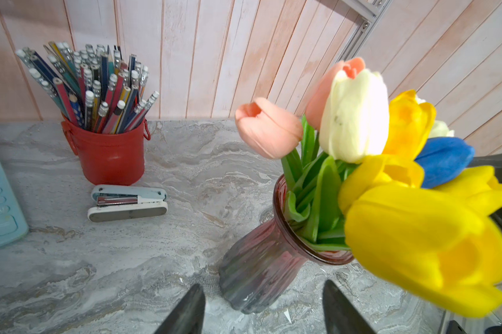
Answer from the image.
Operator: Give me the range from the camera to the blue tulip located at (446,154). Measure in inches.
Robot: 4.6in
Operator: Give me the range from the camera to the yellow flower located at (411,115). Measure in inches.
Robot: 3.9in
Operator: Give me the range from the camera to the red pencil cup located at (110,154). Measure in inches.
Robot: 11.3in
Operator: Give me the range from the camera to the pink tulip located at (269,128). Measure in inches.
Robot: 4.8in
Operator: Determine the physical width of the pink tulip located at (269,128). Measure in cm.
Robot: 3.0cm
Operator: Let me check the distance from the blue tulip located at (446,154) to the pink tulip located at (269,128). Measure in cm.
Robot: 10.7cm
